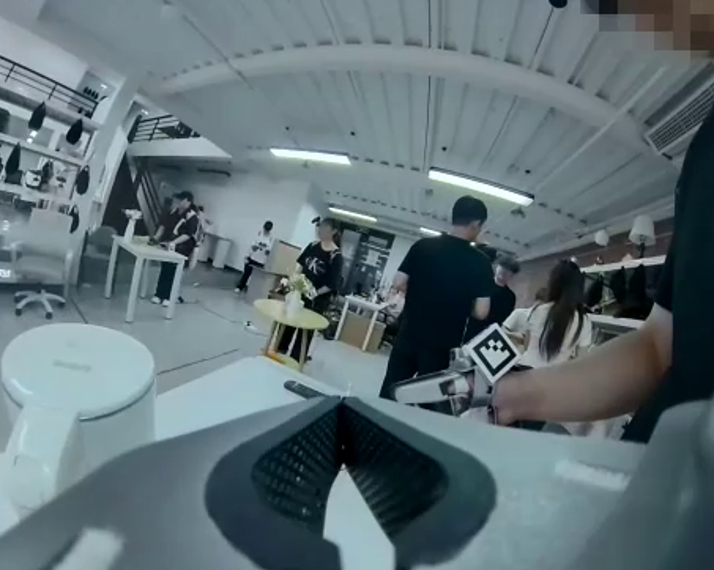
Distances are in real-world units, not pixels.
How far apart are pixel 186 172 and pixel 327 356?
5.55 metres

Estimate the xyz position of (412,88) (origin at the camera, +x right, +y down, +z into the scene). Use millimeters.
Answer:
(525, -1752, 1760)

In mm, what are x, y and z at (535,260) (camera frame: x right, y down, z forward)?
(3476, -458, 4106)

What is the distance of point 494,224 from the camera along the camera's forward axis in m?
4.10

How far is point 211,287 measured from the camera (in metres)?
4.13

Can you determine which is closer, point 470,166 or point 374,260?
point 470,166

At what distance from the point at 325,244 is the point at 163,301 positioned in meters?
2.29

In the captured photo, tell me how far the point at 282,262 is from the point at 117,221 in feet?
14.12

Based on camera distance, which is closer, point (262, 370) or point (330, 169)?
point (262, 370)

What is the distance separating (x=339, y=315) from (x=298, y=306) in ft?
8.18

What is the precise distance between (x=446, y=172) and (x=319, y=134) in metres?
1.81

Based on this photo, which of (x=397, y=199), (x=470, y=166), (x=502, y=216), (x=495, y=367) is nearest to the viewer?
(x=495, y=367)

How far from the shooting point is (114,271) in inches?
79.30

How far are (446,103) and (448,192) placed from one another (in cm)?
182.2

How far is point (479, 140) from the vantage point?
2158mm

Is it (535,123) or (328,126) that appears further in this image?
(328,126)

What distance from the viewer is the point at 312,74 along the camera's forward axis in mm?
1820

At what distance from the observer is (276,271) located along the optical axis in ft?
13.23

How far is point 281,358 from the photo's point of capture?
72.97 inches

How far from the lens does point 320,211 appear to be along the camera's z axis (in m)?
4.81

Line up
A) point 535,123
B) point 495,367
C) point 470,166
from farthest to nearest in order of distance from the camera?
point 470,166 > point 535,123 > point 495,367

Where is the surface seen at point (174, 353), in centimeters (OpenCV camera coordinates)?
(-159.3, 61.7, 171.6)

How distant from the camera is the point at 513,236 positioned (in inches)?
169.60
